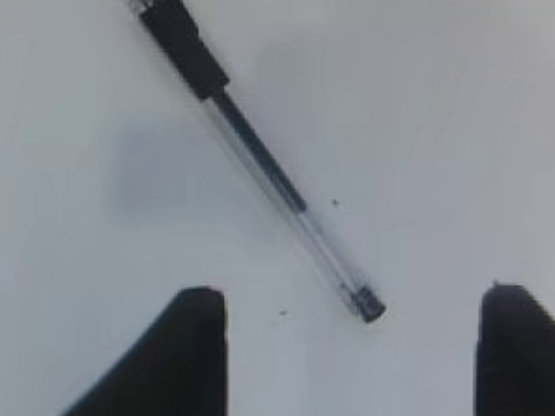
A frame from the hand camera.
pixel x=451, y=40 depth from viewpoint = 29.4 cm
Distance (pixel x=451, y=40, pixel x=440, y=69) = 1.1 cm
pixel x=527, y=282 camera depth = 30.6 cm
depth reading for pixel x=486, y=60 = 29.9 cm
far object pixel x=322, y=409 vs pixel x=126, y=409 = pixel x=322, y=409
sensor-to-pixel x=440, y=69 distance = 29.3 cm
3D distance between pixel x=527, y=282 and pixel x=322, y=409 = 8.2 cm
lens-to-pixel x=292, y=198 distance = 27.1 cm
